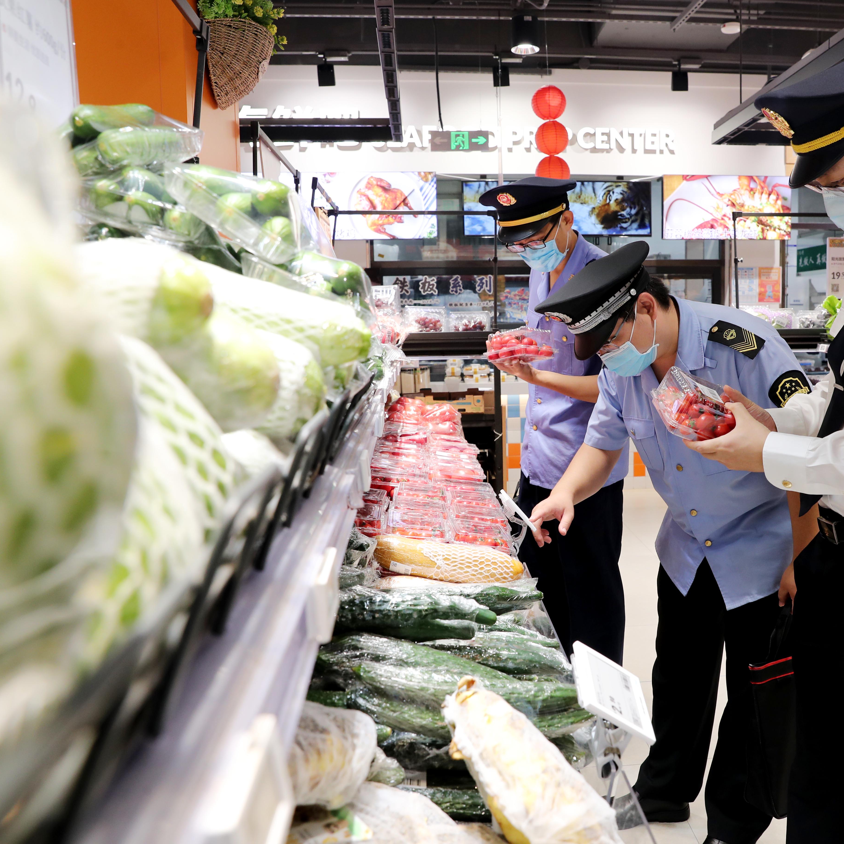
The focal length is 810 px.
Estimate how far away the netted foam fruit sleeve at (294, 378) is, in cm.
70.4
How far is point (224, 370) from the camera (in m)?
0.55
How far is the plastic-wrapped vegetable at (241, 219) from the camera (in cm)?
110.2
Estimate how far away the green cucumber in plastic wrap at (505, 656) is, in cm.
122.0
